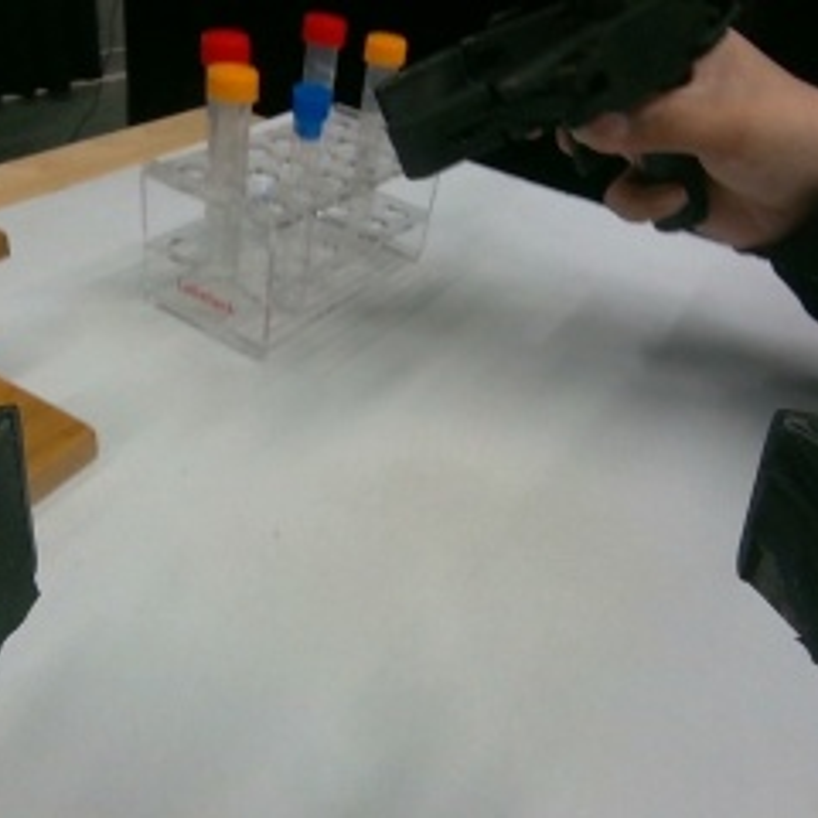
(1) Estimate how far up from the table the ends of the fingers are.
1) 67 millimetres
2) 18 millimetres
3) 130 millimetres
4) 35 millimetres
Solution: 3
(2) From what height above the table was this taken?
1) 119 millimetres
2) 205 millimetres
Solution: 2
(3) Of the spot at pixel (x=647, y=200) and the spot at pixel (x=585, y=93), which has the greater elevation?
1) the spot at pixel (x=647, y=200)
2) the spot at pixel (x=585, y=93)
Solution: 2
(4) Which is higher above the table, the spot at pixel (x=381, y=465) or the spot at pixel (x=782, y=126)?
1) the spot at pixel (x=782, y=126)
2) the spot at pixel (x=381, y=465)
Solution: 1
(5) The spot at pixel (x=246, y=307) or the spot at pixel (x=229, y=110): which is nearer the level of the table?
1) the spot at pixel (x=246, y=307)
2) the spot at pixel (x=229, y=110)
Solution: 1
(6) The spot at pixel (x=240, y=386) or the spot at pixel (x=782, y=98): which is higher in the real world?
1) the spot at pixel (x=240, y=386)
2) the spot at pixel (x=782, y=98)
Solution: 2
